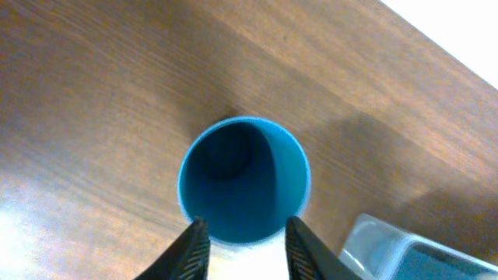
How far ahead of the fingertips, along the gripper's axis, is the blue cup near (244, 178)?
20 centimetres.

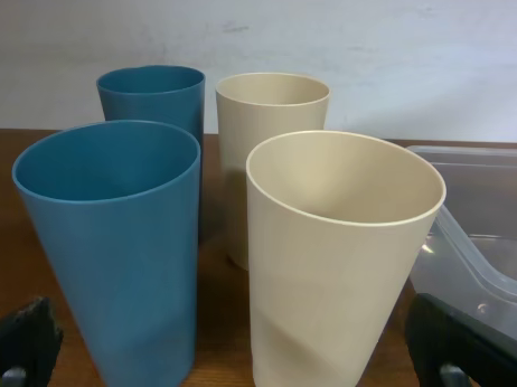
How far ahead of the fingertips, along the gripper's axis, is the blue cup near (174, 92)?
21 centimetres.

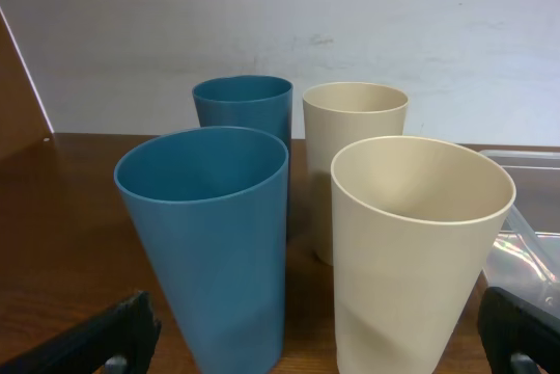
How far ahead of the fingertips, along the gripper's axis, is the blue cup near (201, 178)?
14 centimetres.

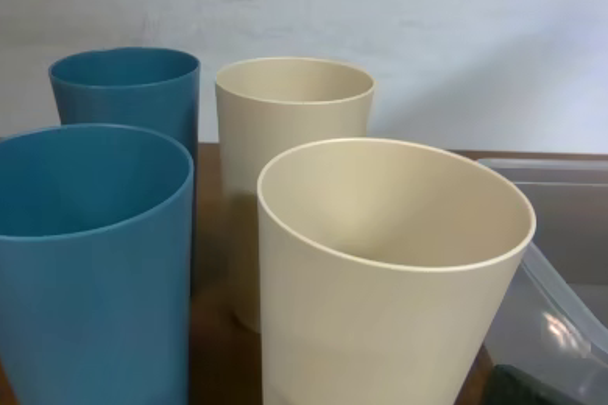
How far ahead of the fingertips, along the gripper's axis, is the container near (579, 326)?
11 centimetres.

